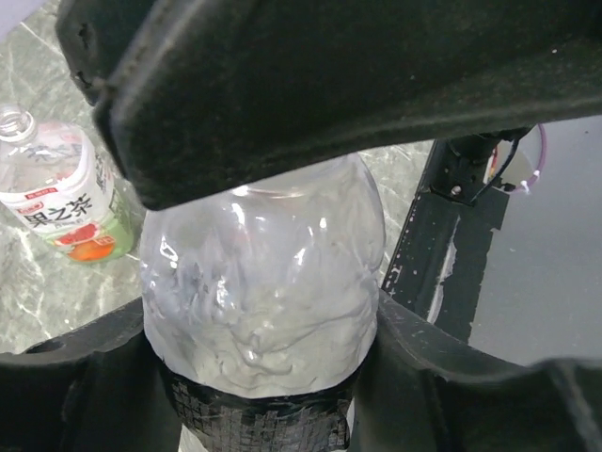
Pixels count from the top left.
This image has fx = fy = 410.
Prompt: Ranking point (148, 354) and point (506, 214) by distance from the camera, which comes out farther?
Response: point (506, 214)

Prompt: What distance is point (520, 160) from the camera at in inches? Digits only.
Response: 24.9

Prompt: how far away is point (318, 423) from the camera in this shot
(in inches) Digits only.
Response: 3.8

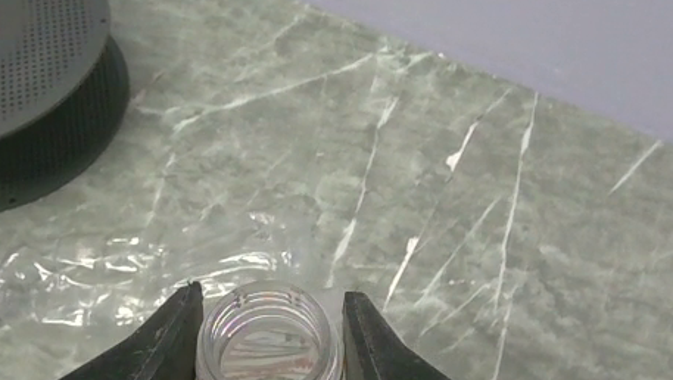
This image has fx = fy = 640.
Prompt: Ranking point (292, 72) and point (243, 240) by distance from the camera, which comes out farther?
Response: point (292, 72)

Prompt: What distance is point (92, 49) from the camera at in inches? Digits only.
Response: 15.4

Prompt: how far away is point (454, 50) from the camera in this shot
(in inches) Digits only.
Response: 19.7

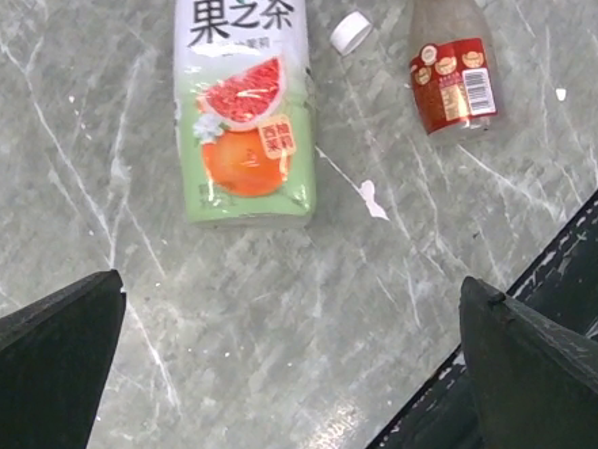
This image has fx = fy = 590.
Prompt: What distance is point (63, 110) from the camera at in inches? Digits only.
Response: 16.2

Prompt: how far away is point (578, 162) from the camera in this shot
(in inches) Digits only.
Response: 17.7

